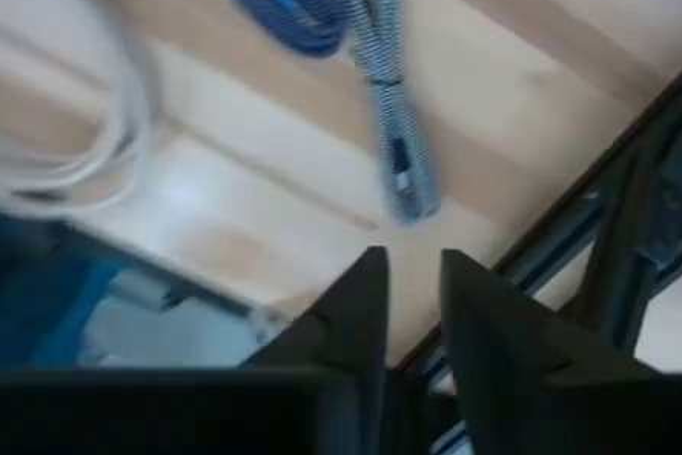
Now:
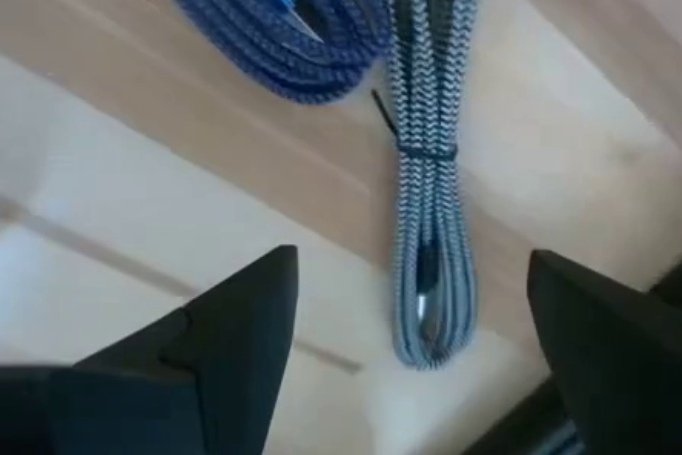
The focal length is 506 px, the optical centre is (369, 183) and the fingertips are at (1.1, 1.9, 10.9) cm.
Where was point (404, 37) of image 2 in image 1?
[357, 17]
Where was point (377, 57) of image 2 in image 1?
[346, 29]
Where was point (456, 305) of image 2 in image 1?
[422, 181]
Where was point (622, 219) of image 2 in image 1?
[547, 128]
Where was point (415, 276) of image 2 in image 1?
[391, 161]
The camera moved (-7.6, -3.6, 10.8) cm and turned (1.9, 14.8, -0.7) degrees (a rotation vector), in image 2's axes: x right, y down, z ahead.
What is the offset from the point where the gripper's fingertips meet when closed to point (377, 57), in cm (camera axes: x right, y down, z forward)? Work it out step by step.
Match in image 1: (346, 29)
Lens distortion: small
Corrected for the turn = (346, 29) rotated by (-1.9, -14.8, 0.7) degrees = (213, 40)
Disparity in x = 213 - 377 = -164 px
Pixels from centre = 213 - 369 = -156 px
Depth = (focal length * move right - pixels from centre * move ahead) / disparity = (506 * (-7.6) - (-156) * 10.8) / (-164) = (-3845.6 - (-1684.8)) / (-164) = -2160.8 / (-164) = 13.2 cm
Right of the camera = (x - centre x) * depth / focal length = (377 - 369) * 13.2 / 506 = 0.2 cm
Down from the camera = (y - centre y) * depth / focal length = (57 - 183) * 13.2 / 506 = -3.3 cm
Offset = (right, down, depth) - fingertips = (0.2, -3.3, 13.2) - (1.1, 1.9, 10.9) = (-0.9, -5.2, 2.3) cm
Would the fingertips close on that exact spot? no
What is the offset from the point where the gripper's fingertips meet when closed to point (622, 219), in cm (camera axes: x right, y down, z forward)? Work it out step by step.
Match in image 1: (547, 128)
Lens distortion: small
Corrected for the turn = (547, 128) rotated by (-1.9, -14.8, 0.7) degrees = (410, 149)
Disparity in x = 410 - 622 = -212 px
Pixels from centre = 410 - 369 = 41 px
Depth = (focal length * move right - pixels from centre * move ahead) / disparity = (506 * (-7.6) - 41 * 10.8) / (-212) = (-3845.6 - 442.8) / (-212) = -4288.4 / (-212) = 20.2 cm
Right of the camera = (x - centre x) * depth / focal length = (622 - 369) * 20.2 / 506 = 10.1 cm
Down from the camera = (y - centre y) * depth / focal length = (219 - 183) * 20.2 / 506 = 1.4 cm
Offset = (right, down, depth) - fingertips = (10.1, 1.4, 20.2) - (1.1, 1.9, 10.9) = (9.0, -0.5, 9.3) cm
Would the fingertips close on that exact spot? no
